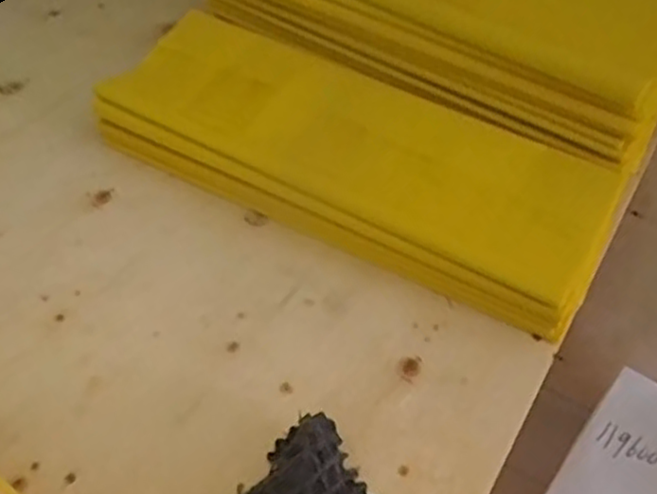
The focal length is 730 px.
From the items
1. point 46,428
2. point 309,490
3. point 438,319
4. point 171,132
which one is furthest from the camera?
point 171,132

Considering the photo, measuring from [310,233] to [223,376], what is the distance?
0.123 meters

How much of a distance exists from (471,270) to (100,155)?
297 millimetres

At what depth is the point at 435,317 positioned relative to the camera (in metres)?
0.472

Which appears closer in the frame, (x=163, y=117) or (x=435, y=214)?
(x=435, y=214)

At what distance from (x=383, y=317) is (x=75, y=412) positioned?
194 mm

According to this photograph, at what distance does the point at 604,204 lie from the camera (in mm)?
494

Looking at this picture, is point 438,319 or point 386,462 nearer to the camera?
point 386,462

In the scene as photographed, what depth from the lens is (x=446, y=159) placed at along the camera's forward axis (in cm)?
49.8

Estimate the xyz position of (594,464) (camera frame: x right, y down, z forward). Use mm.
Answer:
(259, 212, 706)

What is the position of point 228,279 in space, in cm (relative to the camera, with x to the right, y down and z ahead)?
(-6.6, 2.1, 48.8)

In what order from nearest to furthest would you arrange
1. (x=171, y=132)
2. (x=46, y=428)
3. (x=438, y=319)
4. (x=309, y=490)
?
1. (x=309, y=490)
2. (x=46, y=428)
3. (x=438, y=319)
4. (x=171, y=132)

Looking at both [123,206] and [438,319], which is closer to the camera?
[438,319]

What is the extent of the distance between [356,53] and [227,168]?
0.484 ft

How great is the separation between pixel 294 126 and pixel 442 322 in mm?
171

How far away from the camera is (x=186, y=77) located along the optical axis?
55.5 centimetres

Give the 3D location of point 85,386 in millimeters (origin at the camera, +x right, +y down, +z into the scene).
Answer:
(-142, 81, 430)

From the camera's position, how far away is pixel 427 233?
0.472 metres

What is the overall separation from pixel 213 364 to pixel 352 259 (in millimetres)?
120

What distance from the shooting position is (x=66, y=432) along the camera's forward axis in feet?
1.344

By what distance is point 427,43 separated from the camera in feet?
1.774

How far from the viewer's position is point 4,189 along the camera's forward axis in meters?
0.536

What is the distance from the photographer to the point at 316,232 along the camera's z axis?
50.7cm
